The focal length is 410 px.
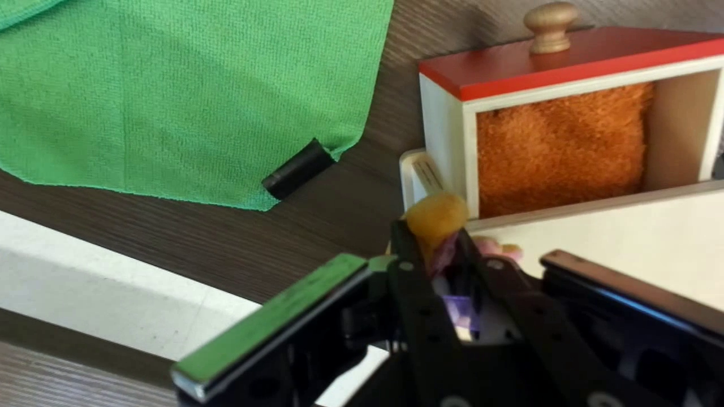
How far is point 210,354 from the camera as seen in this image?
89 mm

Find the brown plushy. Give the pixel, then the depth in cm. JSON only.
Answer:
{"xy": [436, 216], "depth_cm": 15.9}

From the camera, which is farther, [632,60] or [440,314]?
[632,60]

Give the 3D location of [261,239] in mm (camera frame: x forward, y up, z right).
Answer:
(306, -26, -75)

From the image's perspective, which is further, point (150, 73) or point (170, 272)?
point (170, 272)

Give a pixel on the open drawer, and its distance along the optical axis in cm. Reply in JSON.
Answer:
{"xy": [594, 53], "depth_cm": 18.3}

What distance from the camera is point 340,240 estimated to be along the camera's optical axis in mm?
311

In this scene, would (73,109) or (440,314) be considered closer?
(440,314)

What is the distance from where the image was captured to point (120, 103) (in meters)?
0.255

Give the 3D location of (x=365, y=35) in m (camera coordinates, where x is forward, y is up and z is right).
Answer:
(0.243, 0.099, 0.002)

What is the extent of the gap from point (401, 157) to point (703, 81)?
15.8 centimetres

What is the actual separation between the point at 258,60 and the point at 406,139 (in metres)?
0.104

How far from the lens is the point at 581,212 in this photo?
0.187 meters

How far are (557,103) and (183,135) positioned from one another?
0.219 metres

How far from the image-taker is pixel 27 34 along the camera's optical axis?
0.236 m

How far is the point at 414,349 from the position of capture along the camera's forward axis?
3.34 inches

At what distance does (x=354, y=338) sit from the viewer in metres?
0.119

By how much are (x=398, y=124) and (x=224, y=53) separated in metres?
0.114

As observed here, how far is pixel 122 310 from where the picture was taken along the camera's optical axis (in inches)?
45.36
